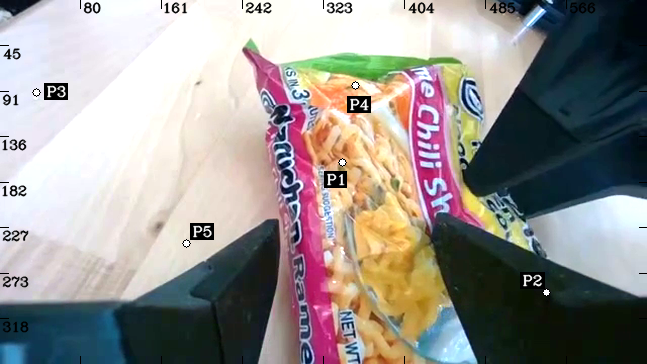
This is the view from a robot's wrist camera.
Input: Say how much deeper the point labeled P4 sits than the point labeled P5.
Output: 27 millimetres
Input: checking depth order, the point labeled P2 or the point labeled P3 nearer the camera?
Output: the point labeled P2
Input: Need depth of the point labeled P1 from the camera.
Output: 109 millimetres
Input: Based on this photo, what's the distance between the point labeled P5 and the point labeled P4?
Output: 80 millimetres
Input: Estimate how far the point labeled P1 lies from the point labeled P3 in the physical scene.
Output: 102 millimetres
